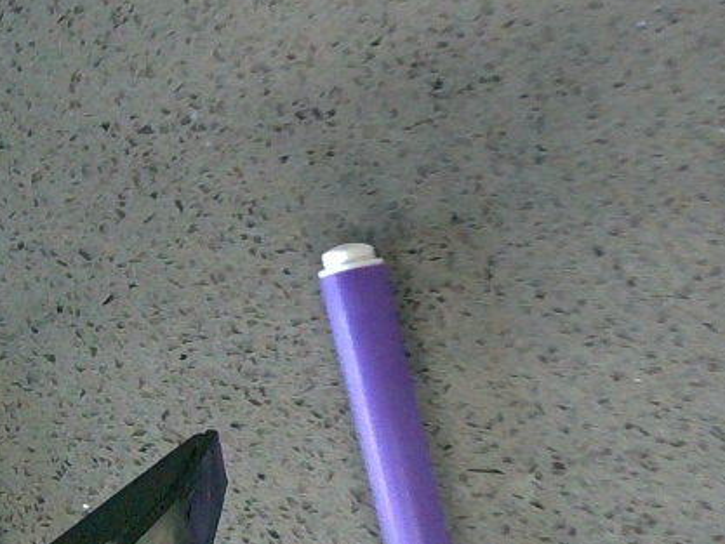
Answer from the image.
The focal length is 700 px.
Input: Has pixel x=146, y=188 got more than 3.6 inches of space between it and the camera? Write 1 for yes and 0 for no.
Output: 1
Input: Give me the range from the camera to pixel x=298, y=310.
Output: 6.7 inches
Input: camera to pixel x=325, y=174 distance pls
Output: 6.7 inches
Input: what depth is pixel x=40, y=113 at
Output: 7.2 inches
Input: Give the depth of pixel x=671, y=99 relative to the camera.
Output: 6.2 inches
